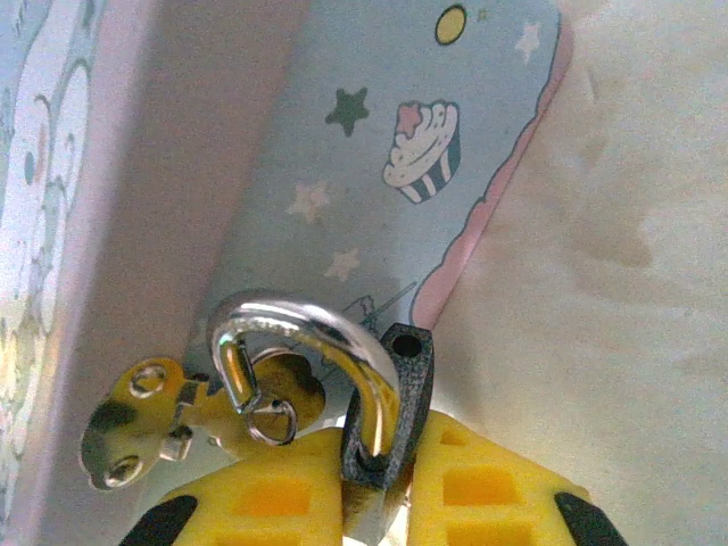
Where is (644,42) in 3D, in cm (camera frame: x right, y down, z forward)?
(5.0, -4.2, 7.8)

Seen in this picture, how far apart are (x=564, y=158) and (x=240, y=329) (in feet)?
0.226

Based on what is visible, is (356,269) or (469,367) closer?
(356,269)

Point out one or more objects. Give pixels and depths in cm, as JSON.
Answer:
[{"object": "light-blue tin", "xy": [375, 193], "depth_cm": 7.1}, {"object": "padlock", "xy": [387, 393], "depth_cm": 6.7}, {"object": "silvery shackle", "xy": [302, 319], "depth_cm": 6.0}, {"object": "brass fitting", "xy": [131, 427], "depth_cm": 6.1}]

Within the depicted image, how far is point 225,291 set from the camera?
0.200ft

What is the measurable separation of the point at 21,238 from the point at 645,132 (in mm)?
111

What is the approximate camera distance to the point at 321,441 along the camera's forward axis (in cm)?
8.0

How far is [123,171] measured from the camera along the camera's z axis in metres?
0.047

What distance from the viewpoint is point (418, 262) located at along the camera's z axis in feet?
0.285

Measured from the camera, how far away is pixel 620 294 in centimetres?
7.9

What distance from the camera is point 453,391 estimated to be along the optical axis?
101 millimetres

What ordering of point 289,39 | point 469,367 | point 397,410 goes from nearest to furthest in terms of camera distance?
point 289,39 < point 397,410 < point 469,367

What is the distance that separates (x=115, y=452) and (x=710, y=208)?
0.318 ft

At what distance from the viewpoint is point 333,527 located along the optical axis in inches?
2.59

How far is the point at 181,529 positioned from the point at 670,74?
4.04 inches

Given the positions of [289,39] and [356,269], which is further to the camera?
[356,269]

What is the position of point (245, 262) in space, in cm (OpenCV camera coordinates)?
(-1.6, -0.2, 6.0)

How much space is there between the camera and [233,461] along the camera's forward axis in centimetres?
7.9
